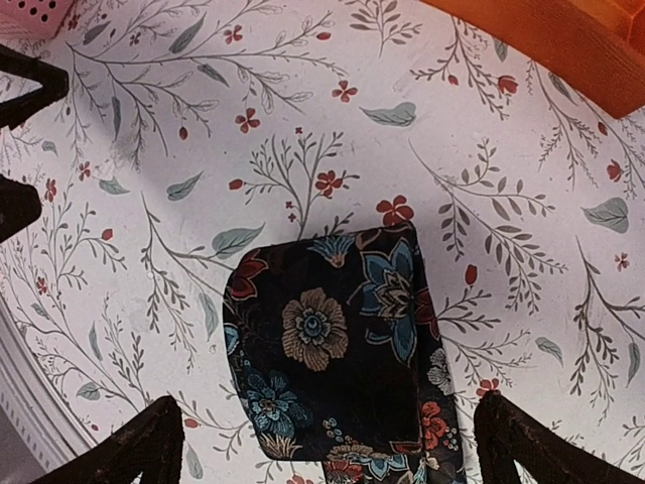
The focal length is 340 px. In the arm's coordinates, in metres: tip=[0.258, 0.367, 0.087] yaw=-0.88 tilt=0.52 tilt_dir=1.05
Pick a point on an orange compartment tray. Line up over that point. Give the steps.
Orange compartment tray: pixel (588, 40)
Spot straight below the gripper: (336, 398)
Gap right in the image ≈ 0.119 m
Gap up in the image ≈ 0.143 m
Image right, in the arm's axes = (cos(yaw), sin(yaw)) = (cos(-0.88), sin(-0.88)) = (0.637, -0.771)
Image up, in the arm's axes = (-sin(yaw), cos(yaw)) = (0.771, 0.637)
Move = gap right × image right + gap up × image up = 0.119 × (0.637, -0.771) + 0.143 × (0.771, 0.637) = (0.186, -0.001) m
Goal = tip + move = (0.258, 0.367) + (0.186, -0.001) = (0.444, 0.366) m
Distance to move = √(0.186² + (-0.001)²) = 0.186 m
Lined up to begin with (within 0.02 m)? 0.186 ≥ 0.02, so no
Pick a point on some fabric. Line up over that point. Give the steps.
Fabric: pixel (333, 333)
Spot straight below the gripper: (336, 398)
Gap right in the image ≈ -0.001 m
Gap up in the image ≈ 0.023 m
Image right, in the arm's axes = (cos(yaw), sin(yaw)) = (cos(-0.88), sin(-0.88)) = (0.637, -0.771)
Image up, in the arm's axes = (-sin(yaw), cos(yaw)) = (0.771, 0.637)
Move = gap right × image right + gap up × image up = -0.001 × (0.637, -0.771) + 0.023 × (0.771, 0.637) = (0.017, 0.015) m
Goal = tip + move = (0.258, 0.367) + (0.017, 0.015) = (0.275, 0.382) m
Distance to move = √(0.017² + 0.015²) = 0.023 m
Lined up to begin with (within 0.02 m)? 0.023 ≥ 0.02, so no
